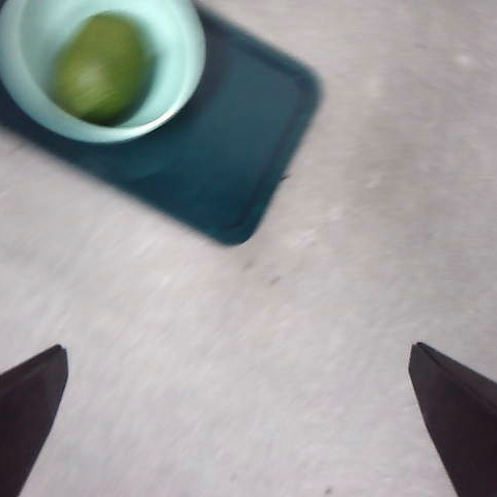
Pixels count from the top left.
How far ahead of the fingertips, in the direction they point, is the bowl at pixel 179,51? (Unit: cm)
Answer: approx. 25.1 cm
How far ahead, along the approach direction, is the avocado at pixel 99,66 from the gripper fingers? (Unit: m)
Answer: approx. 0.228 m
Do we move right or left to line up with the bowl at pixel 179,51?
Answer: left
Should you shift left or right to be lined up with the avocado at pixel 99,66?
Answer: left
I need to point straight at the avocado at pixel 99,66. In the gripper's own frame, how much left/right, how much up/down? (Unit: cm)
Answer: left by 9.2 cm / up by 7.1 cm
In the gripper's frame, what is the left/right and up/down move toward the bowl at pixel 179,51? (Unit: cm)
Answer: left by 4.1 cm / up by 8.1 cm
